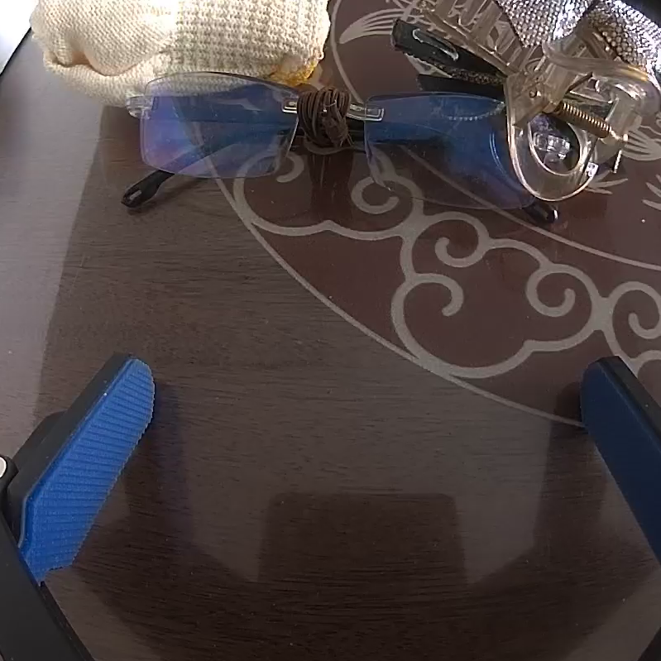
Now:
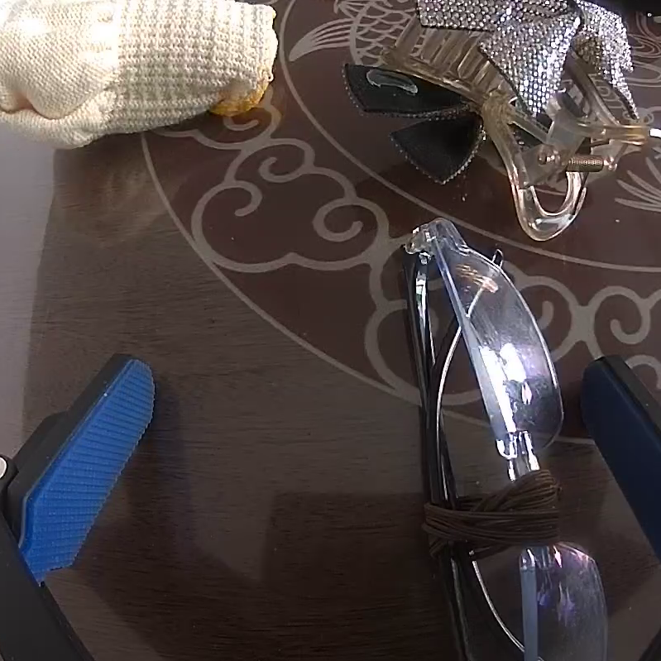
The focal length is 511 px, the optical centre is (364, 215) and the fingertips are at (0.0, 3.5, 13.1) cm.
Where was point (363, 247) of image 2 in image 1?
[397, 221]
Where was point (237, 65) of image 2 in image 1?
[290, 41]
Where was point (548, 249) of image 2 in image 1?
[573, 239]
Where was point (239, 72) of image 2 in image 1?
[291, 47]
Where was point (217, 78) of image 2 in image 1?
[269, 51]
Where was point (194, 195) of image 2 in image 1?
[239, 159]
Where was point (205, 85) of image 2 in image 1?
[258, 57]
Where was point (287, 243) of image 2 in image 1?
[324, 211]
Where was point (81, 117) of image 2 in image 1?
[135, 77]
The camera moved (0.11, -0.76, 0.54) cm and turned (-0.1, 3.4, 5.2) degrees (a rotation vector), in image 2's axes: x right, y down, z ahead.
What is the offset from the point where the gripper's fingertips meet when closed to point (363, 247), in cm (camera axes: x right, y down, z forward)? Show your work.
In image 1: (397, 221)
Lens distortion: small
With the camera's turn undone = (397, 221) rotated by (0.1, -3.4, -5.2) degrees = (367, 218)
Shift in y = 218 - 247 = -29 px
Pixels from centre = 218 - 215 = 3 px
Depth = (focal length · move down - pixels from centre · move ahead) / shift = (511 · (-0.76) - 3 · 0.54) / (-29) = (-388.36 - 1.62) / (-29) = -389.98 / (-29) = 13.4 cm
Right of the camera = (x - centre x) · depth / focal length = (363 - 364) · 13.4 / 511 = 0.0 cm
Down from the camera = (y - centre y) · depth / focal length = (247 - 215) · 13.4 / 511 = 0.8 cm
Offset = (right, down, depth) - fingertips = (0.0, 0.8, 13.4) - (0.0, 3.5, 13.1) = (0.0, -2.7, 0.3) cm
Is that point where the fingertips would close? no
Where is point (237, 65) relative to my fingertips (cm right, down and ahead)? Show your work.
In image 1: (290, 41)
Lens distortion: small
With the camera's turn undone = (290, 41) rotated by (0.1, -3.4, -5.2) degrees = (243, 47)
Shift in y = 47 - 65 = -18 px
Pixels from centre = 47 - 215 = -168 px
Depth = (focal length · move down - pixels from centre · move ahead) / shift = (511 · (-0.76) - (-168) · 0.54) / (-18) = (-388.36 - (-90.72)) / (-18) = -297.64 / (-18) = 16.5 cm
Right of the camera ≈ -4.3 cm
Down from the camera ≈ -5.1 cm
Offset = (right, down, depth) - fingertips = (-4.3, -5.1, 16.5) - (0.0, 3.5, 13.1) = (-4.3, -8.6, 3.4) cm
Is that point where the fingertips would close? no
